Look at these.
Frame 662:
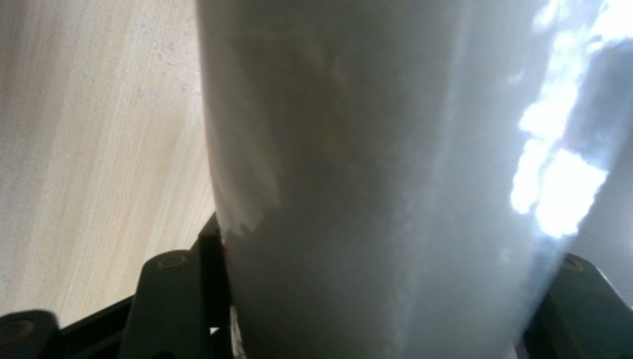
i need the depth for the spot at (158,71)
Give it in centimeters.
17.7 centimeters
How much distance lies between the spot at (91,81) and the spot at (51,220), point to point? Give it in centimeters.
6.8 centimeters
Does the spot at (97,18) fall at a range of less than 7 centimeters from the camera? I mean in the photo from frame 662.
no
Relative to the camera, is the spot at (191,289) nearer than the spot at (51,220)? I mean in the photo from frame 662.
yes
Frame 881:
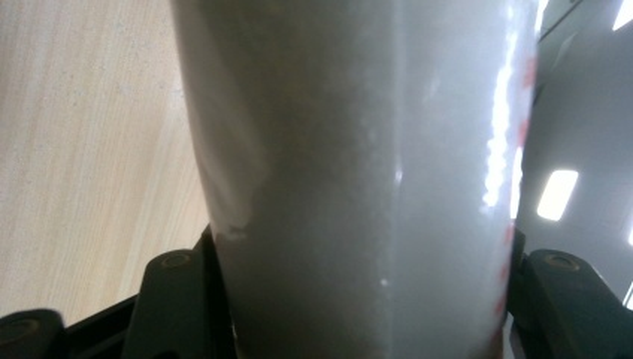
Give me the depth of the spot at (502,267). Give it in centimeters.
6.6 centimeters
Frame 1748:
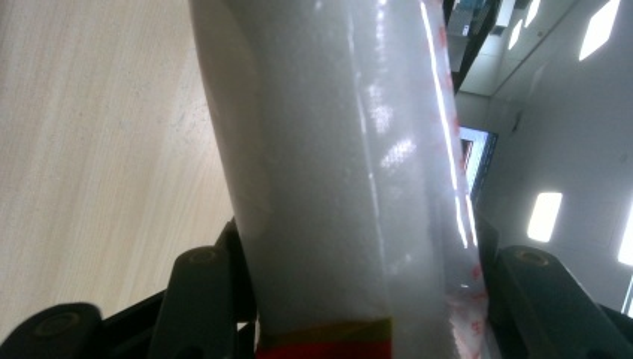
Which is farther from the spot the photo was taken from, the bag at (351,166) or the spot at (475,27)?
the spot at (475,27)
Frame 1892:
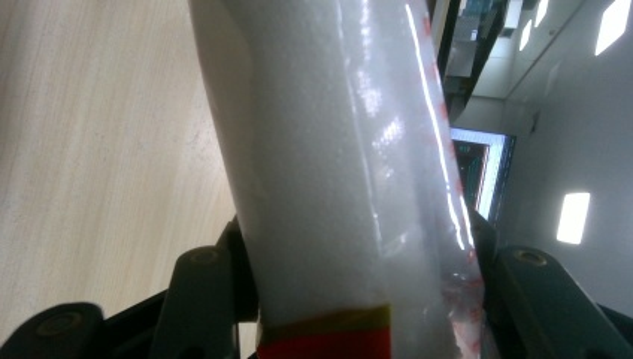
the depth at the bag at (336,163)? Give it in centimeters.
6.7 centimeters
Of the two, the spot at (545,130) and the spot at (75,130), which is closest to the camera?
the spot at (75,130)
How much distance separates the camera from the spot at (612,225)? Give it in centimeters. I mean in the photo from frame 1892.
251.1 centimeters
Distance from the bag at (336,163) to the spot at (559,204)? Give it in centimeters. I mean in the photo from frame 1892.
373.6 centimeters
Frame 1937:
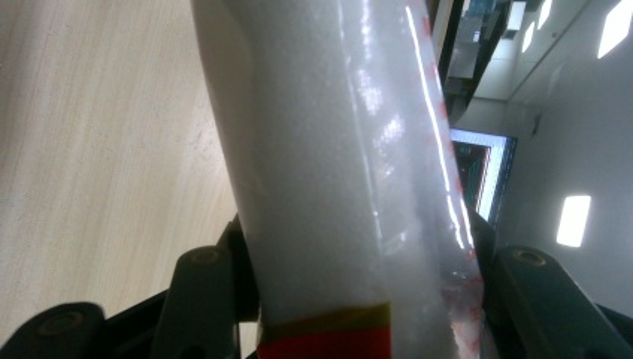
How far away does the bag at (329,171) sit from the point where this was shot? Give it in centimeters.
6.2 centimeters
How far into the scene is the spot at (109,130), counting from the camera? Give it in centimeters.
19.1 centimeters
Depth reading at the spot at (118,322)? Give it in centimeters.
6.3 centimeters
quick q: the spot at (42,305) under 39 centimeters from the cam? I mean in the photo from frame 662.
yes
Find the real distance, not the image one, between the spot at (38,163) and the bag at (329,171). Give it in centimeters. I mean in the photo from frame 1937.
17.0 centimeters
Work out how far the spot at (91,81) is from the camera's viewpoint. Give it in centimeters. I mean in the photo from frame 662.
14.6 centimeters
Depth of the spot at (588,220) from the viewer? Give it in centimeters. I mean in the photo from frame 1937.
279.0 centimeters
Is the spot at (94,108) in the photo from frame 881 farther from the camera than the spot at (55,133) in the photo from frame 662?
yes
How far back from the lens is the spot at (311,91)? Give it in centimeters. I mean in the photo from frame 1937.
6.0 centimeters
